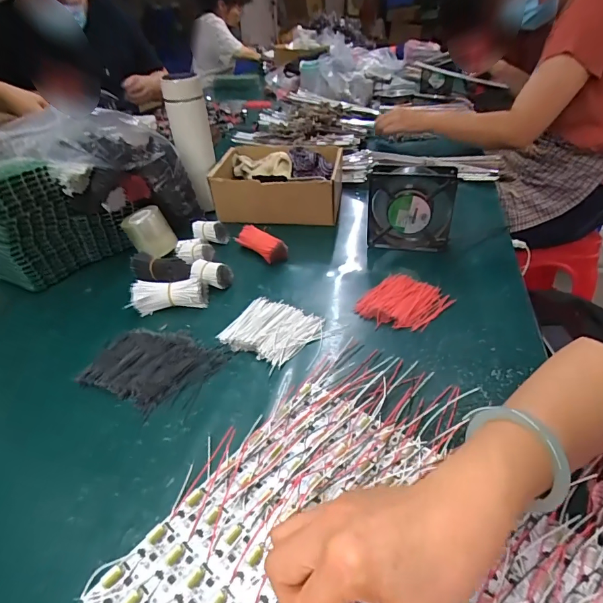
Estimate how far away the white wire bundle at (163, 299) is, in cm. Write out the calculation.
Edges: (130, 299), (208, 296)
Real size ≈ 10.2 cm
Apparent size = sqrt((208 - 130)^2 + (299 - 296)^2) = 78 px
Focal length ≈ 400 px
Distance from the camera = focal length * real size / apparent size = 400 * 10.2 / 78 = 52.3 cm
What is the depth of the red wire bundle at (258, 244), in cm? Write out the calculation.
Edges: (240, 231), (286, 259)
Real size ≈ 8.3 cm
Apparent size = sqrt((286 - 240)^2 + (259 - 231)^2) = 54 px
Distance from the camera = focal length * real size / apparent size = 400 * 8.3 / 54 = 61.5 cm
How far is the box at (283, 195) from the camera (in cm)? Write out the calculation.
Edges: (208, 184), (341, 185)
Real size ≈ 24.7 cm
Apparent size = sqrt((341 - 208)^2 + (185 - 184)^2) = 133 px
Distance from the camera = focal length * real size / apparent size = 400 * 24.7 / 133 = 74.3 cm
